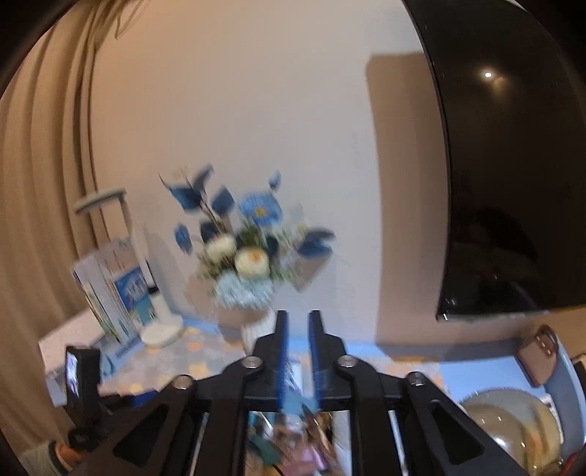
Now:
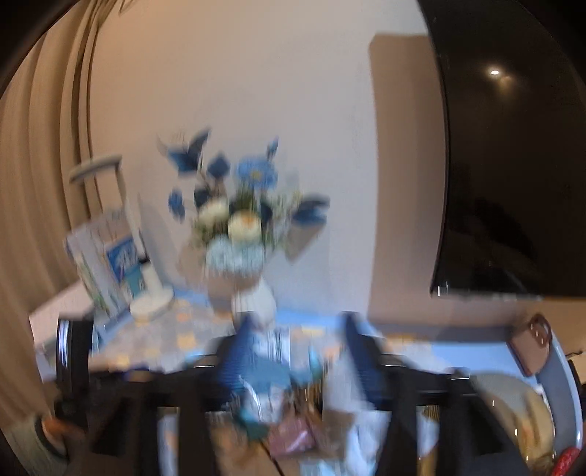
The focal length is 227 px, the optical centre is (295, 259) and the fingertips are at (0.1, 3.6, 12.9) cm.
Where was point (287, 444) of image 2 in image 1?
[301, 468]
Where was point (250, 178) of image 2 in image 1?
[255, 214]
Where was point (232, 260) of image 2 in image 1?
[241, 292]
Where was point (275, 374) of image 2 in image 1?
[289, 401]
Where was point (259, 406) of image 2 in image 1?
[273, 432]
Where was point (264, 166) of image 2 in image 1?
[268, 201]
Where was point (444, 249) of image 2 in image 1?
[449, 266]
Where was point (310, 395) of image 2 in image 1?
[320, 421]
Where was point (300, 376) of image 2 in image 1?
[312, 403]
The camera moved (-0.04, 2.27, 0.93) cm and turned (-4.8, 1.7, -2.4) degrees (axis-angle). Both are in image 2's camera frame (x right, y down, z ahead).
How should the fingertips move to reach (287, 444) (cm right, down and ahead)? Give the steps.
In image 1: (301, 468)
Lens distortion: too large to triangulate
Estimated depth ≈ 21.0 cm
Right of the camera ≈ -1.0 cm
Down from the camera ≈ 22.8 cm
From the fingertips = (right, down, depth) - fingertips = (-1.0, 22.8, 21.0) - (0.1, 3.6, 12.9) = (-1.1, 19.2, 8.1) cm
Between the fingers? no
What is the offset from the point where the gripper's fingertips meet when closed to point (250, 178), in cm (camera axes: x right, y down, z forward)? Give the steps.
In image 1: (255, 214)
Lens distortion: too large to triangulate
Estimated depth ≈ 30.9 cm
Right of the camera ≈ -6.5 cm
Down from the camera ≈ -11.7 cm
From the fingertips = (right, down, depth) - fingertips = (-6.5, -11.7, 30.9) - (0.1, 3.6, 12.9) = (-6.6, -15.3, 18.0) cm
Between the fingers? no
